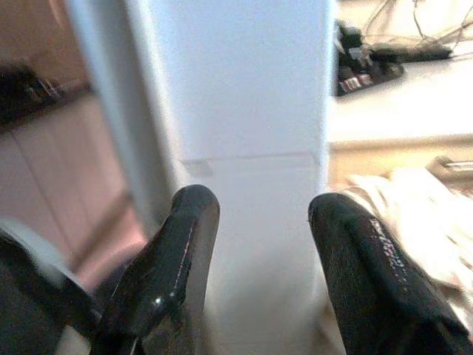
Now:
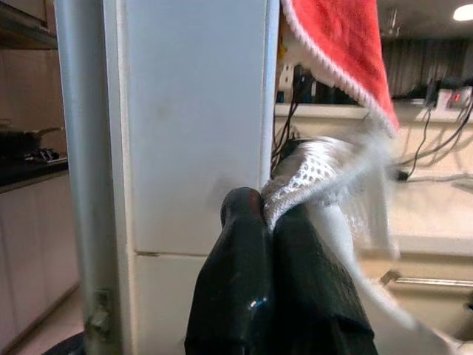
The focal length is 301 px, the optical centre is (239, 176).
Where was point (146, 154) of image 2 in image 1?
[176, 39]
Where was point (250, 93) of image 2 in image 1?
out of view
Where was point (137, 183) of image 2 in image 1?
[171, 79]
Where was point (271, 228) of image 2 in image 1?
on the gripper
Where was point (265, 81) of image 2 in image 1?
out of view
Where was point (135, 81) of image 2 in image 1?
out of view
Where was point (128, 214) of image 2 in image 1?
[167, 118]
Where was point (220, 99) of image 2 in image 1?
out of view
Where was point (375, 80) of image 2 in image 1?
out of view
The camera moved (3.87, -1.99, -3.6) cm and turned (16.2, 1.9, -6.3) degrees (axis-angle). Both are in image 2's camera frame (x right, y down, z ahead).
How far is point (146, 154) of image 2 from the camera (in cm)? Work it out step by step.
Match in image 1: (176, 39)
Lens distortion: small
Corrected for the turn = (176, 39) rotated by (-16.2, -1.9, 6.3) degrees = (181, 126)
Disparity in x = 181 - 146 = 35 px
Pixels from centre = 181 - 239 = -58 px
Depth = (focal length * move right - pixels from centre * move ahead) / disparity = (301 * 3.87 - (-58) * (-3.6)) / 35 = (1164.87 - 208.8) / 35 = 956.07 / 35 = 27.3 cm
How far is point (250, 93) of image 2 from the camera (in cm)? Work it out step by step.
Match in image 1: out of view, so can't triangulate
Estimated depth ~ 26.5 cm
